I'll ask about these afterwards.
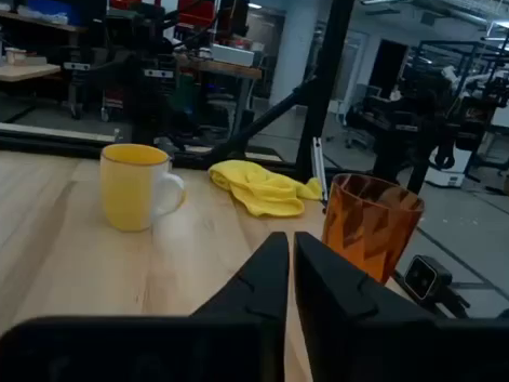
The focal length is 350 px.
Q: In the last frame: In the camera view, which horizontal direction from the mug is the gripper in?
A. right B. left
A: A.
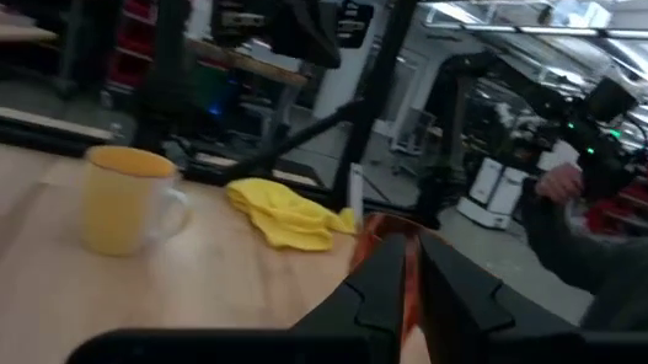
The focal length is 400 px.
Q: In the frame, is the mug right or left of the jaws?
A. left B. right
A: A.
